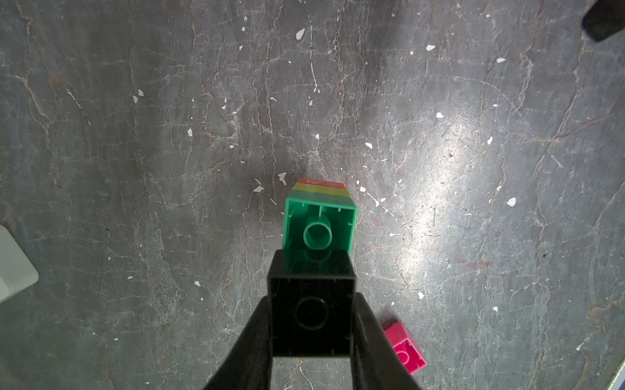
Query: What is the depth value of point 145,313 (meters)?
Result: 0.23 meters.
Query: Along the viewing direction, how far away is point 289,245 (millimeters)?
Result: 99 millimeters.
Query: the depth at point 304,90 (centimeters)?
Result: 18 centimeters.
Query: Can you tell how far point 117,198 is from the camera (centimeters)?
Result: 20 centimeters.
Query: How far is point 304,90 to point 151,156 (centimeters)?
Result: 15 centimeters.
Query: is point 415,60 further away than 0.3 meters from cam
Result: No.
